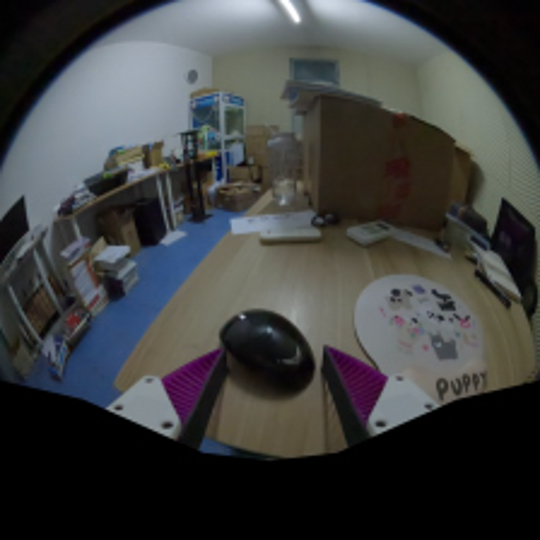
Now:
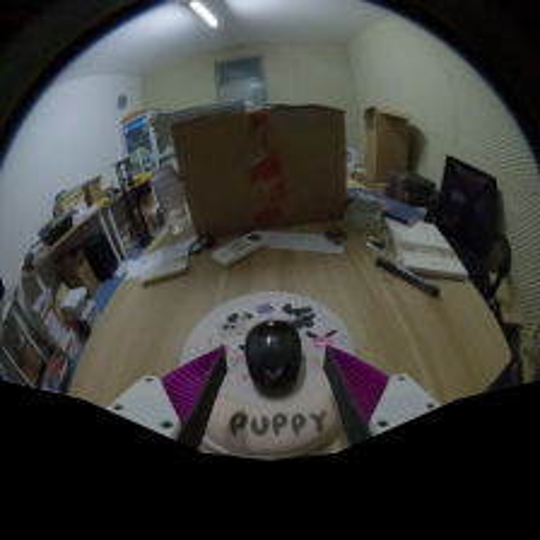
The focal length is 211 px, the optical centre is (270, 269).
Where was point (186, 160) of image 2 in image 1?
[329, 133]
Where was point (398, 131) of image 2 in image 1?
[462, 164]
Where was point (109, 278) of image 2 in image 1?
[154, 244]
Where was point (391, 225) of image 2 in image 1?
[476, 247]
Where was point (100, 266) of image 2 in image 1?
[147, 230]
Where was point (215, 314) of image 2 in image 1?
[376, 286]
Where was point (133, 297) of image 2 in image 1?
[253, 253]
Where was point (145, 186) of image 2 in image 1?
[208, 163]
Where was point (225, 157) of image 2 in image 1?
[367, 143]
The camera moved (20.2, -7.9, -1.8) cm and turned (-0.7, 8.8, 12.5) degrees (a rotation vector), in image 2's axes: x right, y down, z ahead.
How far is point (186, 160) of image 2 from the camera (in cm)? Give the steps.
In image 1: (329, 133)
Lens distortion: too large to triangulate
Estimated depth ≈ 42.0 cm
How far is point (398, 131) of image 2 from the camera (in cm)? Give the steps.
In image 1: (462, 164)
Lens distortion: too large to triangulate
Estimated depth ≈ 145.8 cm
